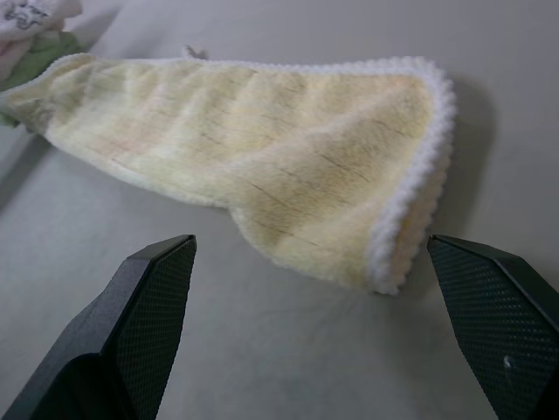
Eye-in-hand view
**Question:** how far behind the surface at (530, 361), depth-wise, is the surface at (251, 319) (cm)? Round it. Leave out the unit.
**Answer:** 8

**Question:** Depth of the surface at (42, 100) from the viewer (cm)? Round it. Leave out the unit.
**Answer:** 33

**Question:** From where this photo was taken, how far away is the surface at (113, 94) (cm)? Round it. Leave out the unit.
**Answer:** 30

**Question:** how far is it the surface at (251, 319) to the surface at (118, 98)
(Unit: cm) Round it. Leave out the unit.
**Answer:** 24

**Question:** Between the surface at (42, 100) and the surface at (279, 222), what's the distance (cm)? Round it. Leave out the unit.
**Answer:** 32

